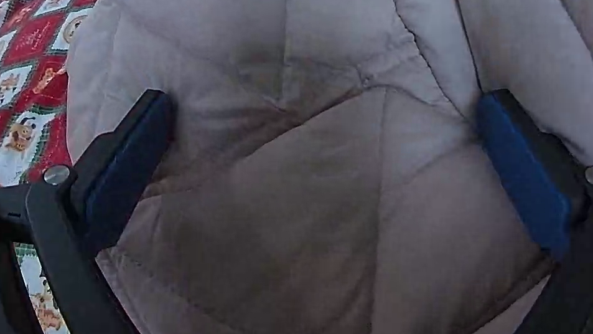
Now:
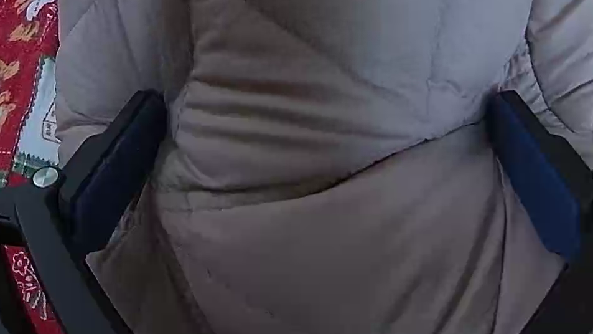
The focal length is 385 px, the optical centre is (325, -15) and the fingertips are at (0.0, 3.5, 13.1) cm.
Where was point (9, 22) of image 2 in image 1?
[66, 138]
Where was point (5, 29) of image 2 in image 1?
[65, 144]
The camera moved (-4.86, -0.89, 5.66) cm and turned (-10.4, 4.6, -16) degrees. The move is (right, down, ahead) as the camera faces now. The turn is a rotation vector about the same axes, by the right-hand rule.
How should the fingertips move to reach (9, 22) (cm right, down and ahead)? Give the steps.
Same point in image 1: (66, 138)
Lens distortion: too large to triangulate
Depth ≈ 19.7 cm
Right of the camera ≈ -21.7 cm
Down from the camera ≈ 2.5 cm
Offset = (right, down, depth) - fingertips = (-21.7, 2.5, 19.7) - (0.0, 3.5, 13.1) = (-21.7, -1.0, 6.6) cm
Is that point where the fingertips would close? no
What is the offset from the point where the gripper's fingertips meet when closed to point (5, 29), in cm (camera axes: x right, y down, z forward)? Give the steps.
Same point in image 1: (65, 144)
Lens distortion: too large to triangulate
Depth ≈ 19.3 cm
Right of the camera ≈ -21.8 cm
Down from the camera ≈ 3.0 cm
Offset = (right, down, depth) - fingertips = (-21.8, 3.0, 19.3) - (0.0, 3.5, 13.1) = (-21.8, -0.5, 6.2) cm
Is that point where the fingertips would close? no
